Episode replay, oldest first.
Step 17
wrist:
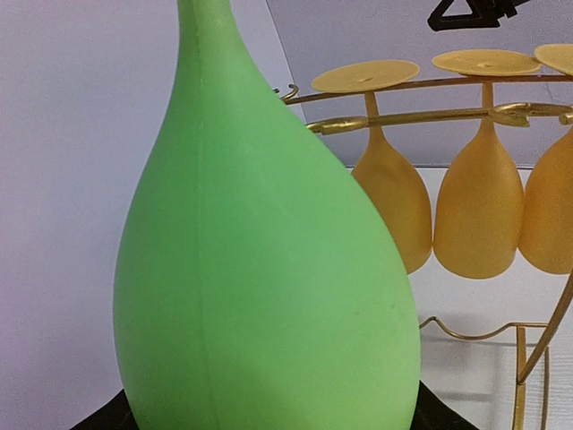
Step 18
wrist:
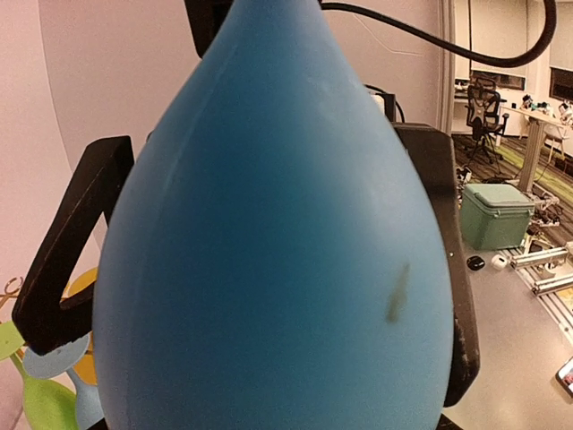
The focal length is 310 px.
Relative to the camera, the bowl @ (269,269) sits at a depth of 4.9cm.
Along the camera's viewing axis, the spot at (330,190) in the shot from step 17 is 6.1cm out.
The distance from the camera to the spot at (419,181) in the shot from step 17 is 22.3cm.
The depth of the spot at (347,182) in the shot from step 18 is 5.2cm.
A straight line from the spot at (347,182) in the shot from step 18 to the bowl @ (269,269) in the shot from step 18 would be 2.0cm long.
